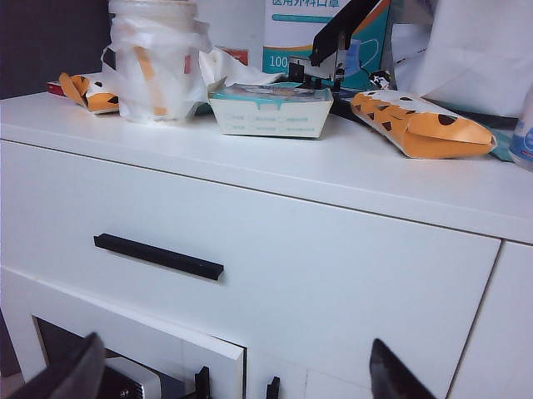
To center on the wrapped jar, the arm must translate left.
To center on the orange bag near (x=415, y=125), the arm must translate right.
To center on the black drawer handle, the arm must translate left.
From the fingertips, the distance to the box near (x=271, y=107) comes to 31 cm.
